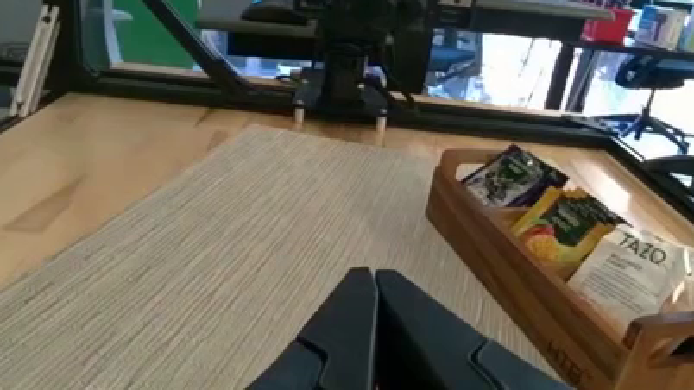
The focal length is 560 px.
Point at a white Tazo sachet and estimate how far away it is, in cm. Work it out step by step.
Position in the image: (646, 276)
Edge pixels: (599, 242), (684, 310)
Size in pixels = √((684 − 599)² + (310 − 242)²) = 109 px
Physical size ≈ 6.8 cm
Distance = focal length × physical size / size in pixels = 560 × 6.8 / 109 = 34.9 cm
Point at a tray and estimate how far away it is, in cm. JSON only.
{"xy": [649, 366], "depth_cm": 30.5}
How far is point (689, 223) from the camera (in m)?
0.572
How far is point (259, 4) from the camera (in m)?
0.967
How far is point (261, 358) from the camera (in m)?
0.322
